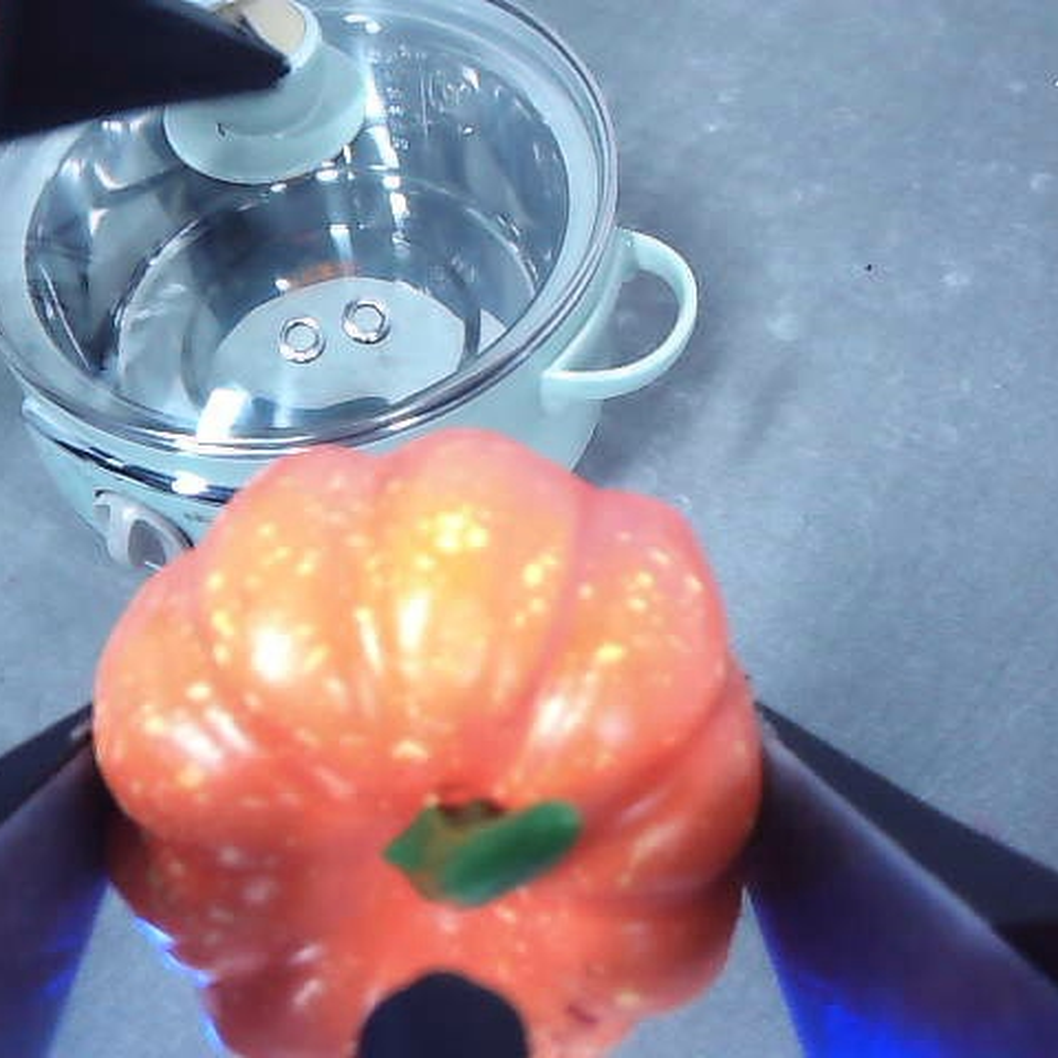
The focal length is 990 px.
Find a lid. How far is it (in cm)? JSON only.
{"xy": [181, 307], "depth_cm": 47.7}
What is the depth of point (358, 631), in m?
0.091
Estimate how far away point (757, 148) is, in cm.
54.6
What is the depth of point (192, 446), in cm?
31.6
